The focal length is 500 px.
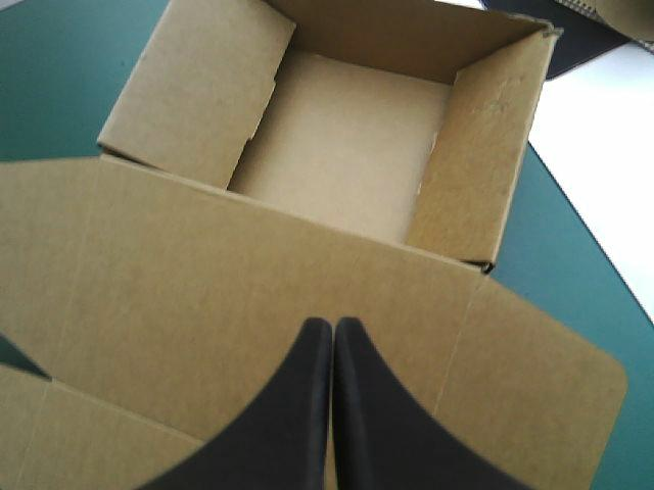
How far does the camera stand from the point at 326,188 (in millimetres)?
444

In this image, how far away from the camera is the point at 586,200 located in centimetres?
42.4

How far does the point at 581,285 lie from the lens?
39.7cm

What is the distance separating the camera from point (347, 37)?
439 millimetres

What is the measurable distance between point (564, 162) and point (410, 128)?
0.134m

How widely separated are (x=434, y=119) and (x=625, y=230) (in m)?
0.179

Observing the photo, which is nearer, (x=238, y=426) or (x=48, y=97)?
(x=238, y=426)

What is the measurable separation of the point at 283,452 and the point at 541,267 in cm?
38.1

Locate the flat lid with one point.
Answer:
[236,296]

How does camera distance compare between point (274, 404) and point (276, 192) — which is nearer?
point (274, 404)

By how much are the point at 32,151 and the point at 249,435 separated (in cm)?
52.3

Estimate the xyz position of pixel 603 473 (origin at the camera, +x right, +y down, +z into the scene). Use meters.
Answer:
(0.193, 0.176, 0.355)

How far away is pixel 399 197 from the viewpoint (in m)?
0.433

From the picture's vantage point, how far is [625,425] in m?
0.363

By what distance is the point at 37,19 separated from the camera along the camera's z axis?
1.833ft

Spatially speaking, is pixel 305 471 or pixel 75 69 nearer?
pixel 305 471

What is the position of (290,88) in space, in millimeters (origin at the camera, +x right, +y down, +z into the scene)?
(-34, -127, 481)

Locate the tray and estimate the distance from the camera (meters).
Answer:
(347, 143), 0.455 meters

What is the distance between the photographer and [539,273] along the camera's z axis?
0.404 m
